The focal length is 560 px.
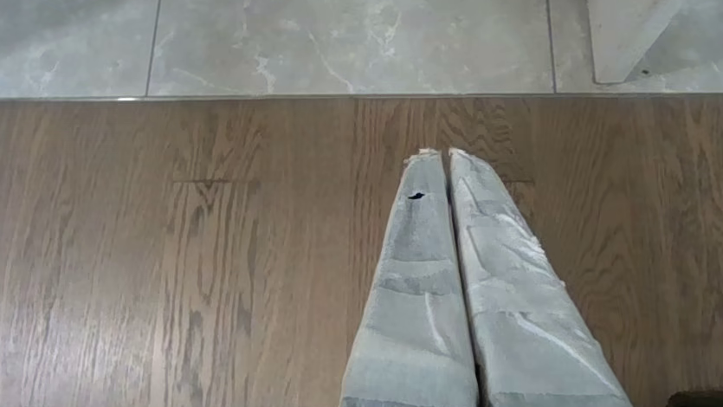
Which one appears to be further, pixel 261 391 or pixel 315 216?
pixel 315 216

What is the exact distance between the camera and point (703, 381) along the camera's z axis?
0.707 m

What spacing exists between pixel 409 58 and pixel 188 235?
1.363 ft

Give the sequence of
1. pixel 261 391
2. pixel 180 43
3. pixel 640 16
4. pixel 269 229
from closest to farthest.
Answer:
pixel 640 16
pixel 261 391
pixel 269 229
pixel 180 43

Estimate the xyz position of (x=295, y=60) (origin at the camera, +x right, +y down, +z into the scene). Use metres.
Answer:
(-0.100, -0.219, 0.870)

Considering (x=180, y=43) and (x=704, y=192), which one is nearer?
(x=704, y=192)

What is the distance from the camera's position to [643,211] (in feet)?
2.524

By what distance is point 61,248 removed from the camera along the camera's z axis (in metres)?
0.817

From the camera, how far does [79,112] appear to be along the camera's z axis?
87.1 centimetres

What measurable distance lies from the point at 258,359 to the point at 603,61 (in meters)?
0.636

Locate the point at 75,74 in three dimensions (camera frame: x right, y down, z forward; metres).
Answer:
(-0.438, -0.197, 0.888)

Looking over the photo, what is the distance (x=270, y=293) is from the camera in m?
0.779

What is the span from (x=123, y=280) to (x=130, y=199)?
0.379ft

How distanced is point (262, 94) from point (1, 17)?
0.450 m

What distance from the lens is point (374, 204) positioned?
0.802m

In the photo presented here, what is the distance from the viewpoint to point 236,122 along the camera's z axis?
84.9 cm

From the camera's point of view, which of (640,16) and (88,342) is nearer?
(640,16)

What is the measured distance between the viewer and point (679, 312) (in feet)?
2.398

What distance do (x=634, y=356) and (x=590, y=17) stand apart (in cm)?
50.2

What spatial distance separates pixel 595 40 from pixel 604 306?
39.2cm

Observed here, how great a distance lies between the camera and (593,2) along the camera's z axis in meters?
0.822

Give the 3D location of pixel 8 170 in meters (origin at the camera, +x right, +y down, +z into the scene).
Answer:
(-0.518, -0.049, 0.855)

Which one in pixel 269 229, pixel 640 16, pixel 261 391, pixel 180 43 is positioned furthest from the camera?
pixel 180 43
